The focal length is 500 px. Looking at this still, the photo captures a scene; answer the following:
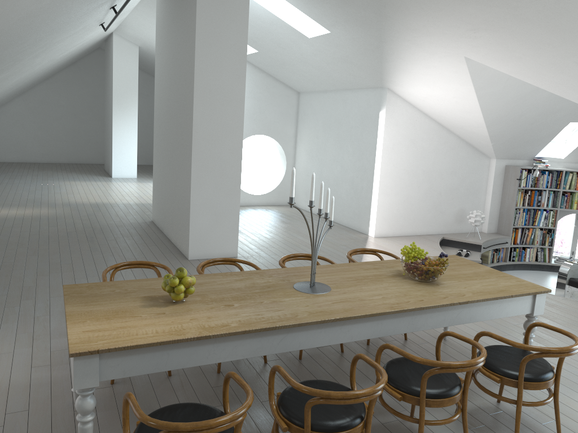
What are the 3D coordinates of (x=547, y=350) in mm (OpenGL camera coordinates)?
(1498, -866, -2896)

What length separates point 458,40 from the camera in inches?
230

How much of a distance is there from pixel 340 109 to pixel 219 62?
3.87 metres

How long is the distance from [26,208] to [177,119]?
169 inches

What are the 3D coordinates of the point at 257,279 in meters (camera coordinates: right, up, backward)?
(-0.23, -0.56, -3.58)

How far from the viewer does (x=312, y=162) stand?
431 inches

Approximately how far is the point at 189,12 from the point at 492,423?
18.9 feet

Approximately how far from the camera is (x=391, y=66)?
7529 mm

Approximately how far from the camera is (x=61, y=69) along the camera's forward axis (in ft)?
55.3

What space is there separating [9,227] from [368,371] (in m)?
6.53

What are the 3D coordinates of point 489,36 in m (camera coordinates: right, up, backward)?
(2.18, 1.80, -5.46)

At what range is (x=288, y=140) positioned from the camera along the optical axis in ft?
37.9

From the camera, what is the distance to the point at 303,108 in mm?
11301

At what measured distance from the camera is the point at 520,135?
29.0ft

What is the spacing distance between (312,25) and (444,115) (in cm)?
275

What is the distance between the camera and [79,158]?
18.0 metres

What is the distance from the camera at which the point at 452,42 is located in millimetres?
5943

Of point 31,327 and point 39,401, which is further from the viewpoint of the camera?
point 31,327

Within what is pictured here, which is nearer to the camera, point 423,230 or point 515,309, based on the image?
point 515,309

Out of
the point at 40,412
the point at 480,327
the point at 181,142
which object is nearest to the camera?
the point at 40,412

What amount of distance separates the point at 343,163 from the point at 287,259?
216 inches

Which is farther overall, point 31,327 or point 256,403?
point 31,327

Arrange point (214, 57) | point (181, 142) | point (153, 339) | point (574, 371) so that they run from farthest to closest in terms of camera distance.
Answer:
point (181, 142), point (214, 57), point (574, 371), point (153, 339)
